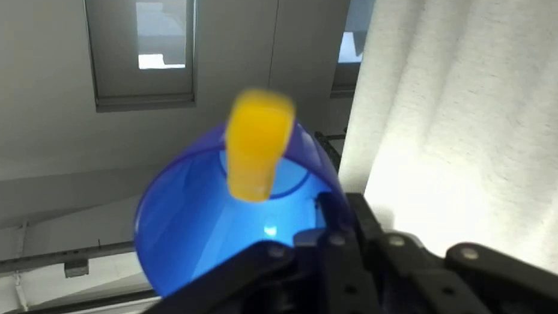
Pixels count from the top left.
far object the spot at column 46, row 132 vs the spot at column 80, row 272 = spot at column 46, row 132
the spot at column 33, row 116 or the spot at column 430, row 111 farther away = spot at column 33, row 116
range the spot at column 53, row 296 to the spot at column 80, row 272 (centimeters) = 22
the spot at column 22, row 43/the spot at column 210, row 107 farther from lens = spot at column 210, row 107
